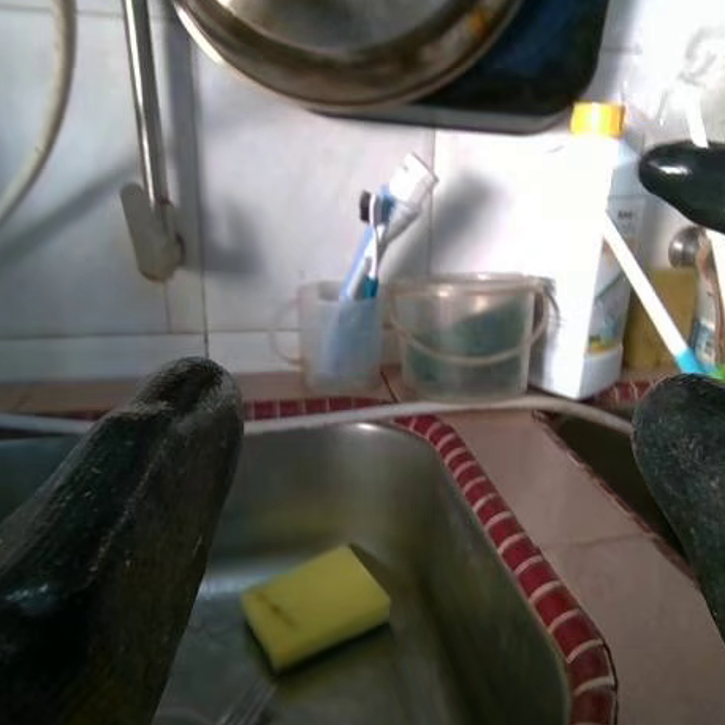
I need the length of the yellow sponge. Answer: approx. 0.094 m
Determine whether the yellow sponge is wider than 0.04 m. (yes/no) Answer: yes
For this image, determine the depth of the yellow sponge. Answer: approx. 0.472 m
